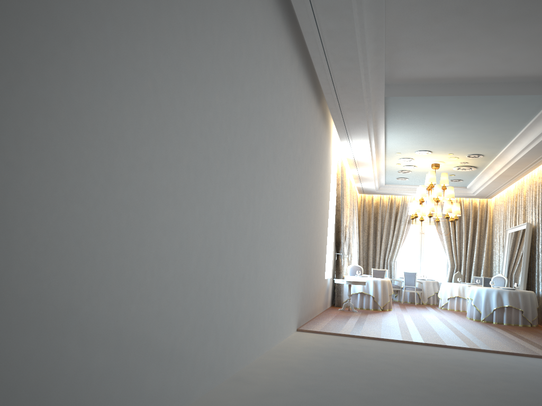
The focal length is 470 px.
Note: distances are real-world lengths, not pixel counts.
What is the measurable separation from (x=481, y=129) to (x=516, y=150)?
170cm

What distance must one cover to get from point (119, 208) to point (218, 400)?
198 cm

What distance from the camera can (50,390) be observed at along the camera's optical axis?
2045 mm

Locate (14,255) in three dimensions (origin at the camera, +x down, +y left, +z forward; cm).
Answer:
(20, 99, 181)

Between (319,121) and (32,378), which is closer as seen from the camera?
(32,378)

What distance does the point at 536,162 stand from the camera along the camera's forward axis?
465 inches

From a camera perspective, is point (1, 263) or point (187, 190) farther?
point (187, 190)

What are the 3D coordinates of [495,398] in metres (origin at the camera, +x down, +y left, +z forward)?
(1.84, -2.11, 4.41)

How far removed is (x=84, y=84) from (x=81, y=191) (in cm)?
50

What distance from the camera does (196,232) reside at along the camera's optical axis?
353 centimetres

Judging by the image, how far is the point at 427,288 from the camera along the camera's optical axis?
1648cm

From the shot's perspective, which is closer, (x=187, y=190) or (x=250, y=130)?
(x=187, y=190)

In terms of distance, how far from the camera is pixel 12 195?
179 centimetres

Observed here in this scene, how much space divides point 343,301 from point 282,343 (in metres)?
6.51

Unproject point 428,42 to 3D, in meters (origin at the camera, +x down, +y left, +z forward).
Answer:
(-2.44, -2.39, 7.12)

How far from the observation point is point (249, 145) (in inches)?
188

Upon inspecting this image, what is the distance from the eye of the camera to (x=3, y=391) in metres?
1.79

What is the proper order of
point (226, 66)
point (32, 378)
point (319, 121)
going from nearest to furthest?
1. point (32, 378)
2. point (226, 66)
3. point (319, 121)

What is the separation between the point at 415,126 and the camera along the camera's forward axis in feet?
34.5

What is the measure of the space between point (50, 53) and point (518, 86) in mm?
8402

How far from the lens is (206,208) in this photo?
3.72 meters

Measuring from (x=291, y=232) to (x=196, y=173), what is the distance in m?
3.72

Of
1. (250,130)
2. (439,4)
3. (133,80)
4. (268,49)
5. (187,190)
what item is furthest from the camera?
(439,4)
